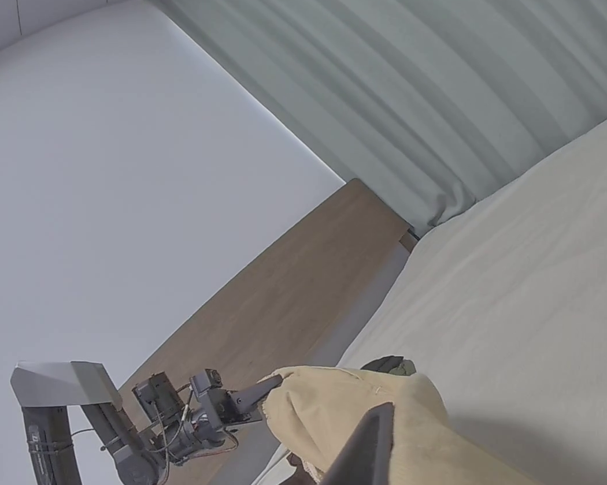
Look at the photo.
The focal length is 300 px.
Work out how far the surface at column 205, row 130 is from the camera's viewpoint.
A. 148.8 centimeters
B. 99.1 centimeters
A
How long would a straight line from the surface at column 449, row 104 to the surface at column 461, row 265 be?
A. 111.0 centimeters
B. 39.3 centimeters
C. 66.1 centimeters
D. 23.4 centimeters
C
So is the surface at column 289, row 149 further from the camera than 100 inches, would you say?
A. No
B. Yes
A
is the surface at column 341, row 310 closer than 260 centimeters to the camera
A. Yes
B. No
A
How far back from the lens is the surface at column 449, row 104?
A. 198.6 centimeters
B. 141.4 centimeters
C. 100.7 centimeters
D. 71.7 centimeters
C
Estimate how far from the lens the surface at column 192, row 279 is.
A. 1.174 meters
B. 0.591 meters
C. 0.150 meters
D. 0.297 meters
A
